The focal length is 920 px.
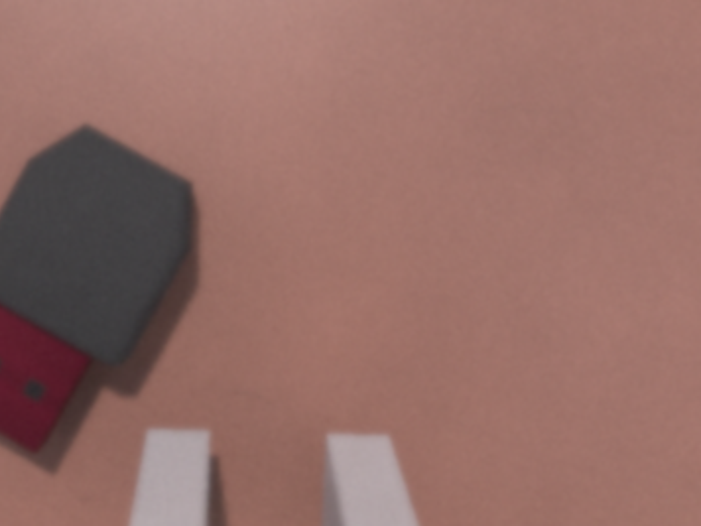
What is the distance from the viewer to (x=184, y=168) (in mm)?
99

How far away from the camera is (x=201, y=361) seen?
0.326 ft

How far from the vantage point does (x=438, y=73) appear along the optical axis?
0.331 ft

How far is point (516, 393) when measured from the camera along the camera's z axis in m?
0.103

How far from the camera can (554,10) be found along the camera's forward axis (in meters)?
0.102

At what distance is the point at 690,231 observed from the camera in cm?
10.4

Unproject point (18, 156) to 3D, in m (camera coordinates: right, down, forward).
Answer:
(-0.036, -0.012, 0.097)

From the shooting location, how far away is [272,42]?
99 millimetres

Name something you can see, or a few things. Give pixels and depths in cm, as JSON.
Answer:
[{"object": "plate", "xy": [398, 117], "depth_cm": 10.1}, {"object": "plug", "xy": [67, 280], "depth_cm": 8.9}]

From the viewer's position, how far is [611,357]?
10.4 centimetres
